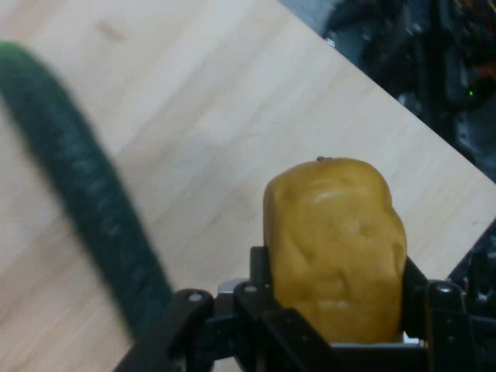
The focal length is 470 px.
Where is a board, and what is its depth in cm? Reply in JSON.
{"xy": [210, 116], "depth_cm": 31.3}
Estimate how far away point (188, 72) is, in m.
0.32
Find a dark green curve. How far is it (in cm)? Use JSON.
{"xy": [86, 201], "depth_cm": 27.1}
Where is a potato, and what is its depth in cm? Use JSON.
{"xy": [335, 244], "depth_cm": 15.3}
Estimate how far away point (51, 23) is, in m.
0.31
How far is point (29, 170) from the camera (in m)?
0.30
